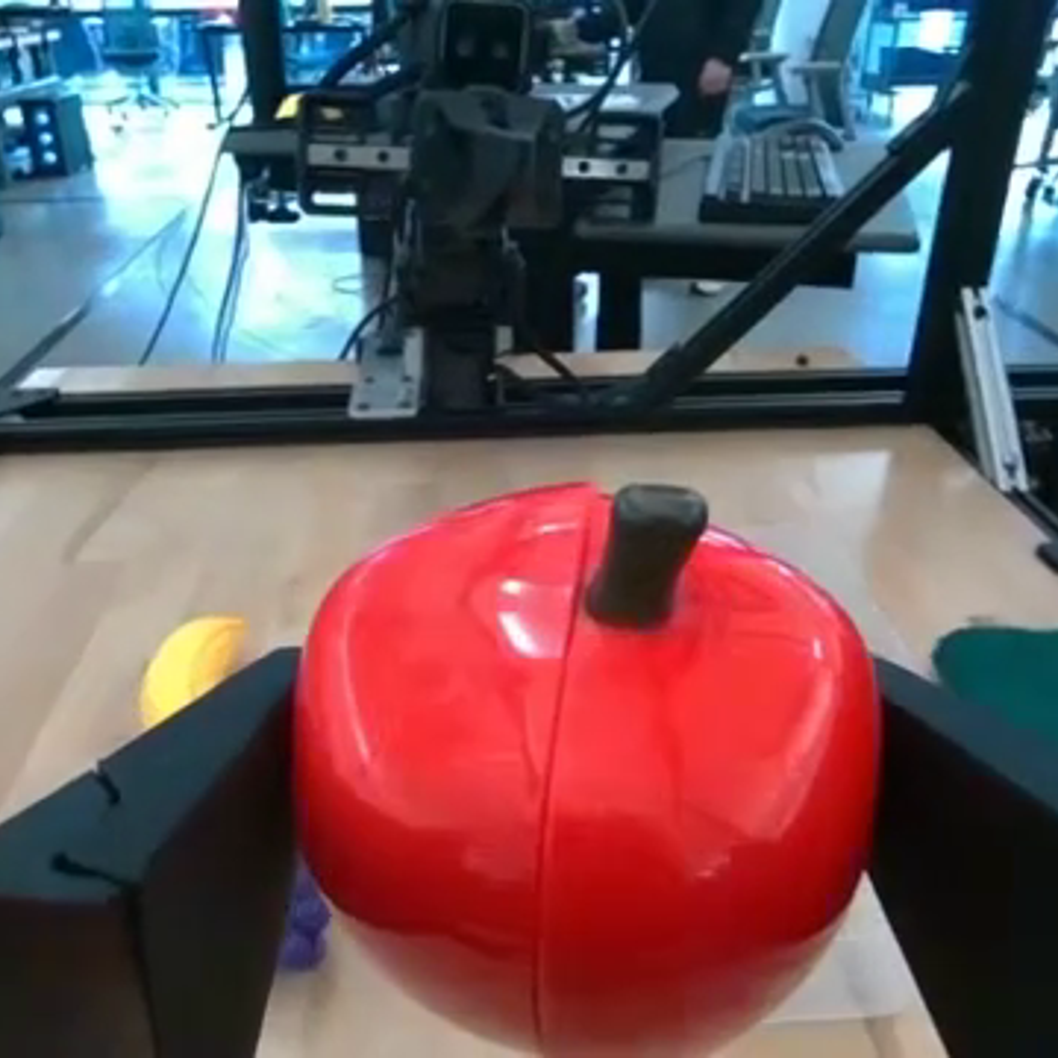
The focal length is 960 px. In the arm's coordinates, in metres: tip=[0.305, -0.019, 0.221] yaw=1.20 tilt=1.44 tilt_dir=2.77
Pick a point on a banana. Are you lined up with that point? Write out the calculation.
Banana: at (192, 659)
Where the gripper would land if it went straight down: (592, 703)
Offset right in the picture ≈ -0.159 m
Offset up in the picture ≈ 0.277 m
Picture right, in the arm's axes = (cos(yaw), sin(yaw)) = (cos(1.20), sin(1.20)) = (0.362, 0.932)
Picture up, in the arm's axes = (-sin(yaw), cos(yaw)) = (-0.932, 0.362)
Move = offset right × picture right + offset up × picture up = -0.159 × (0.362, 0.932) + 0.277 × (-0.932, 0.362) = (-0.316, -0.048) m
Target = tip + move = (0.305, -0.019) + (-0.316, -0.048) = (-0.011, -0.067) m
Distance to move = √((-0.316)² + (-0.048)²) = 0.320 m
Lined up (within 0.02 m)? 0.320 ≥ 0.02, so no
